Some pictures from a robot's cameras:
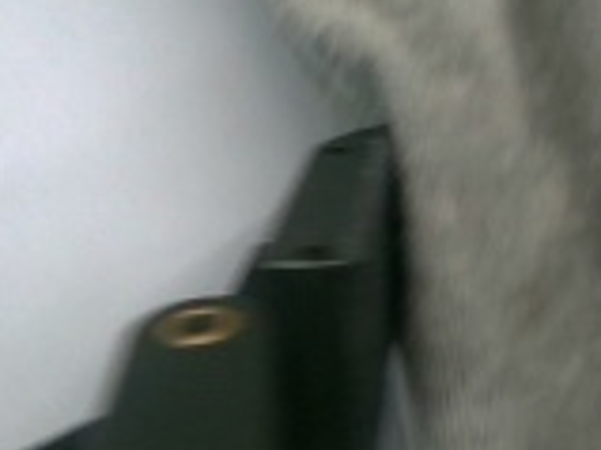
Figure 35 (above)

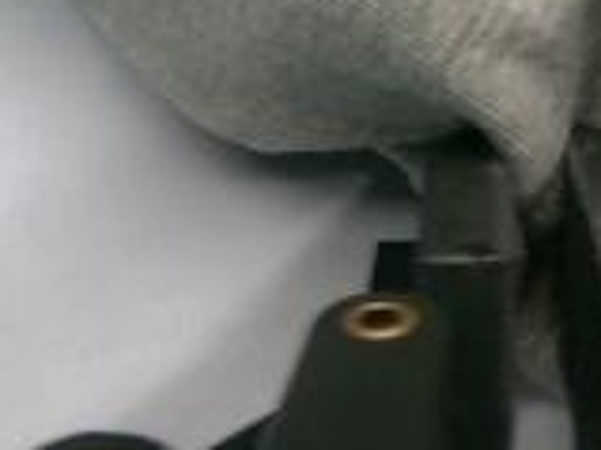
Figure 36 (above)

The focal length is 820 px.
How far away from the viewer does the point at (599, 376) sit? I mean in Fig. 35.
about 9.8 cm

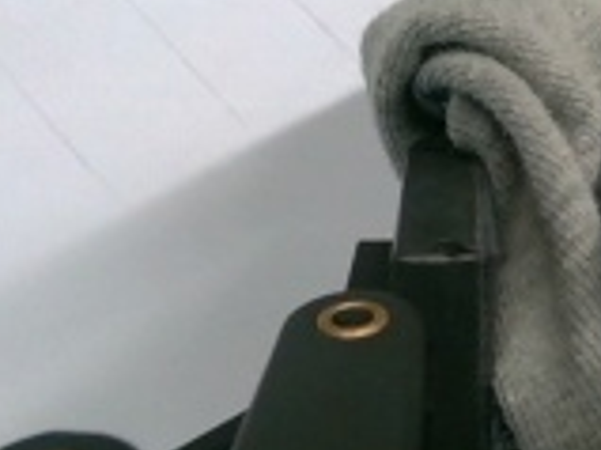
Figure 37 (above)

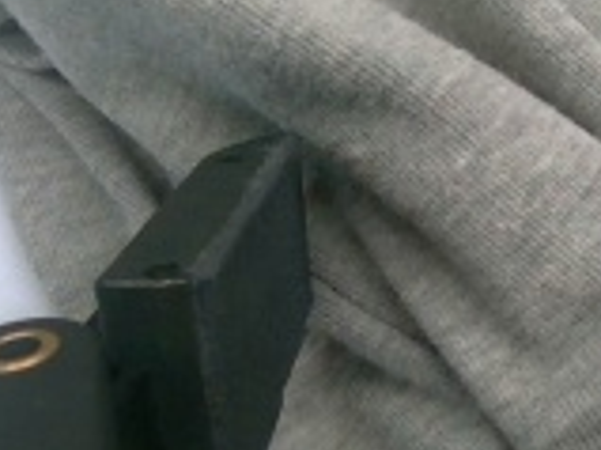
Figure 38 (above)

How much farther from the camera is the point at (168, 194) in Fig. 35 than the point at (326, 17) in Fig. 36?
3.1 cm

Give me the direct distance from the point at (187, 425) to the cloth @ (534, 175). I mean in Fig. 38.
about 4.3 cm

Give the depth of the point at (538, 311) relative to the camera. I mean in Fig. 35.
about 10.1 cm

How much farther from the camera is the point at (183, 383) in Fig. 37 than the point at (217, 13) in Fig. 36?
4.5 cm

